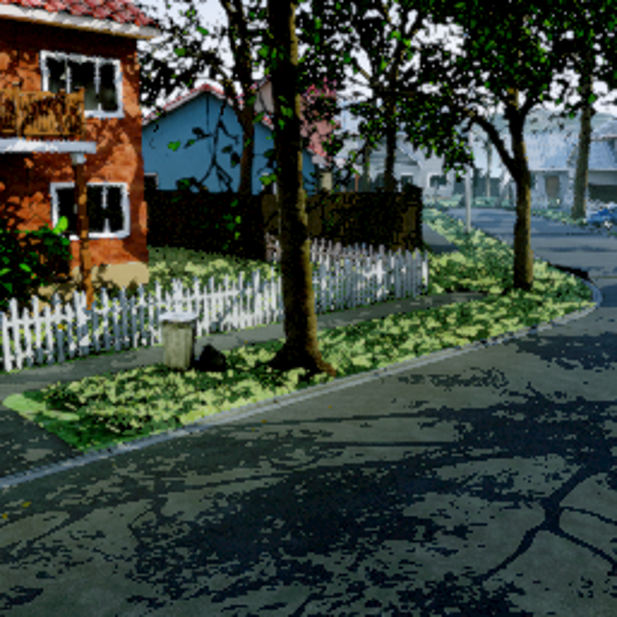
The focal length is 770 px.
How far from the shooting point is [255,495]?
343 inches

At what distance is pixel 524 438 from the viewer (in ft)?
33.5

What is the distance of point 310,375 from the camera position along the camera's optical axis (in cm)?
1341

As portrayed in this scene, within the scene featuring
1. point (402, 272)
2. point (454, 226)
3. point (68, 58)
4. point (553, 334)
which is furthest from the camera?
point (454, 226)

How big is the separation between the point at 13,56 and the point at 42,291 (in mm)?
5515

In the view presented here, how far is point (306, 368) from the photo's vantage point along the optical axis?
44.9 feet

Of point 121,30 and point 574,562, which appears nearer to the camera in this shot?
point 574,562

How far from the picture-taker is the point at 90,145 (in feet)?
55.2

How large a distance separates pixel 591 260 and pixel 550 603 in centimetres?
2564

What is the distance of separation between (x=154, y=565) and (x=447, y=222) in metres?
44.1

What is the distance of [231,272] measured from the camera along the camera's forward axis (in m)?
23.9

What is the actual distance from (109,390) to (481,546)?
23.6 feet

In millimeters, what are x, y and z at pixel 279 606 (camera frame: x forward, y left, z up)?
(6518, 208, -2519)

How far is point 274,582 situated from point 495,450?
4060 millimetres

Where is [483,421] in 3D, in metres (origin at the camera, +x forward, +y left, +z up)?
(10.96, -2.60, -1.66)

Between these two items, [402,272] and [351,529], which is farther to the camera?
[402,272]

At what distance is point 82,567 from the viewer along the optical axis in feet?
24.0

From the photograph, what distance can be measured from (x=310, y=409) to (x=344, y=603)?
17.6 feet

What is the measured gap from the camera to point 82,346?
14657 millimetres

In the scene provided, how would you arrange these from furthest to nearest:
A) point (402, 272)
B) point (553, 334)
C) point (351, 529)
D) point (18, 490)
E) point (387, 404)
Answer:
point (402, 272)
point (553, 334)
point (387, 404)
point (18, 490)
point (351, 529)

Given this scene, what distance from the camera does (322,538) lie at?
7644 mm

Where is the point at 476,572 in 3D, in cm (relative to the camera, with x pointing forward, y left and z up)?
(688, -157, -244)

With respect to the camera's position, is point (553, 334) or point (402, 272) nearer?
point (553, 334)
